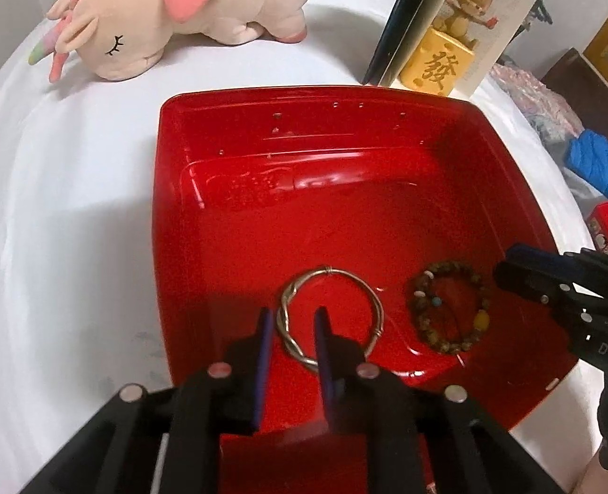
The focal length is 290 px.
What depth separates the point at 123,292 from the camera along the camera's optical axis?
15.6cm

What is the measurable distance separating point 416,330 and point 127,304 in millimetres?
190

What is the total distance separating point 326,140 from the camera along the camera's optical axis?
216 millimetres

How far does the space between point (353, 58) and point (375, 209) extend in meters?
0.234

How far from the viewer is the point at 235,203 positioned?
0.640ft

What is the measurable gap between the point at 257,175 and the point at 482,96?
41.0cm

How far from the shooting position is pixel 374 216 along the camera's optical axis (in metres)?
0.212

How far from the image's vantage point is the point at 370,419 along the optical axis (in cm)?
6.3

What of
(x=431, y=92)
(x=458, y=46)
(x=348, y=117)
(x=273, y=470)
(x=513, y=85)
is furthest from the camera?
(x=513, y=85)

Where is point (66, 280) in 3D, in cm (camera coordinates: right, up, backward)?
(-16.3, -2.3, -14.9)

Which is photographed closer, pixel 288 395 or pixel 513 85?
pixel 288 395

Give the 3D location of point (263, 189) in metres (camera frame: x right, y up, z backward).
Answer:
(-0.029, 0.042, -0.204)

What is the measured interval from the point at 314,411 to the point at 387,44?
1.050 feet

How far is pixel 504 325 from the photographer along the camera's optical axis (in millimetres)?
194

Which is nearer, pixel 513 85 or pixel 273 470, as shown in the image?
pixel 273 470

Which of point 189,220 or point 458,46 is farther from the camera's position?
point 458,46

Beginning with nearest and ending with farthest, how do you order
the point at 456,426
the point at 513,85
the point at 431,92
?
the point at 456,426, the point at 431,92, the point at 513,85

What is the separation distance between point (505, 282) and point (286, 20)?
0.339 m

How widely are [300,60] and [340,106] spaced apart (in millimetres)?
155

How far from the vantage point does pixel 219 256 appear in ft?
0.584

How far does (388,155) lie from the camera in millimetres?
240

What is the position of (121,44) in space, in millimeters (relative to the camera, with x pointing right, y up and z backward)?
(-166, 188, -177)

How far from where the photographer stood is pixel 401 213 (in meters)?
0.218
